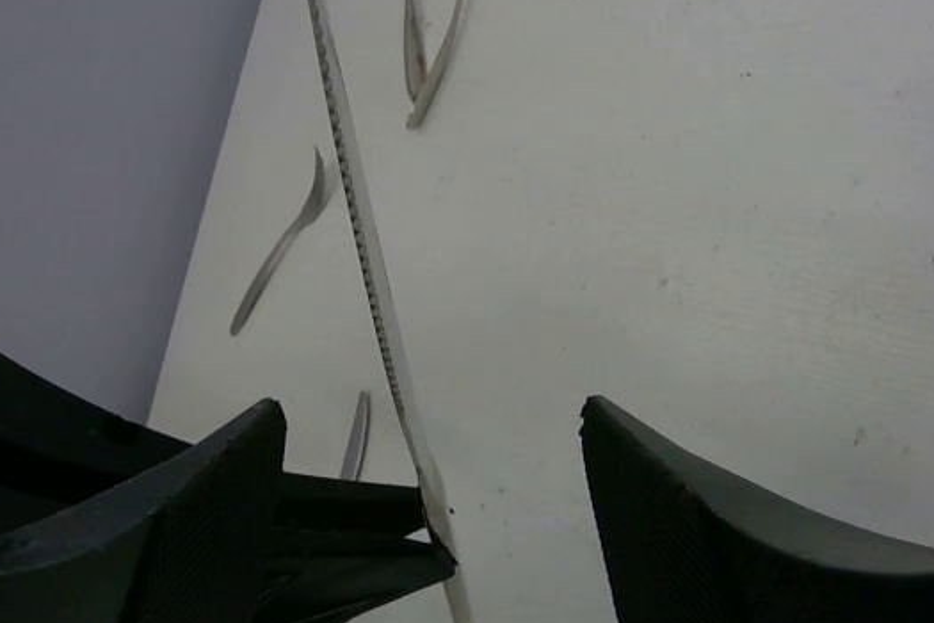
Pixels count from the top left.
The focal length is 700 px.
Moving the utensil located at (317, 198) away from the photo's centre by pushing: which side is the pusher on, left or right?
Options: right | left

right

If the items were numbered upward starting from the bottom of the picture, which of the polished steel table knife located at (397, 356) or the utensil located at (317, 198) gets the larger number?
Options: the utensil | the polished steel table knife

the utensil

